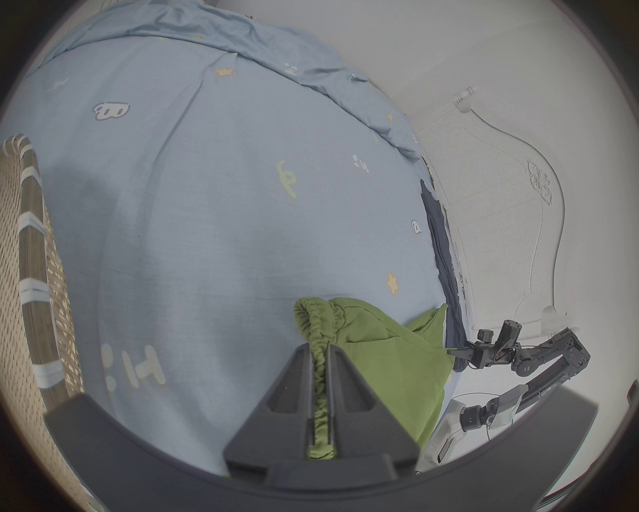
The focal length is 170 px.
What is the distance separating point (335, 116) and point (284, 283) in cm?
39.5

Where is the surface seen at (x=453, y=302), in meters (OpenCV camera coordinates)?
(0.441, 0.150, 0.471)

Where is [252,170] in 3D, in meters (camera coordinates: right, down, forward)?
(-0.072, -0.092, 0.167)

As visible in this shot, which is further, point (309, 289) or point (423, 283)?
point (423, 283)

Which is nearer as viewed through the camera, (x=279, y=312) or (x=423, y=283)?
(x=279, y=312)

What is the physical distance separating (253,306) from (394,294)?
0.755ft

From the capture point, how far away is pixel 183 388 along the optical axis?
0.083 meters

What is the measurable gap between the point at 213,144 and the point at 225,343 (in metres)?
0.191

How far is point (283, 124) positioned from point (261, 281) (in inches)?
9.10

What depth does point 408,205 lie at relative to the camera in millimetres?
438

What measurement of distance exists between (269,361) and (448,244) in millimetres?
791

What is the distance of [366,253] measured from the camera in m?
0.251

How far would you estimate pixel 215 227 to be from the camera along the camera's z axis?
0.131 metres

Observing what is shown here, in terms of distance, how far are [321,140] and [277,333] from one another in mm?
296

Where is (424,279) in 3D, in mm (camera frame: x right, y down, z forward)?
(253, 55, 378)

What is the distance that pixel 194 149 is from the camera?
0.426ft

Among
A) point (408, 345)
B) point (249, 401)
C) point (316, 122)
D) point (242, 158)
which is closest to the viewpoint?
point (249, 401)

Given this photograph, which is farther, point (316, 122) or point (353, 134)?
point (353, 134)

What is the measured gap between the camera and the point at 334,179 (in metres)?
0.252

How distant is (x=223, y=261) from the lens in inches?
5.11

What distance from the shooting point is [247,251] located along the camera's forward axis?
144mm

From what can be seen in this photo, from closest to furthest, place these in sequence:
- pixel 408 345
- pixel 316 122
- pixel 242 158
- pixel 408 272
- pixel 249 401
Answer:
pixel 249 401 < pixel 242 158 < pixel 408 345 < pixel 316 122 < pixel 408 272

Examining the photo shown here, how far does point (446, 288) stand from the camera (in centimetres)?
46.7
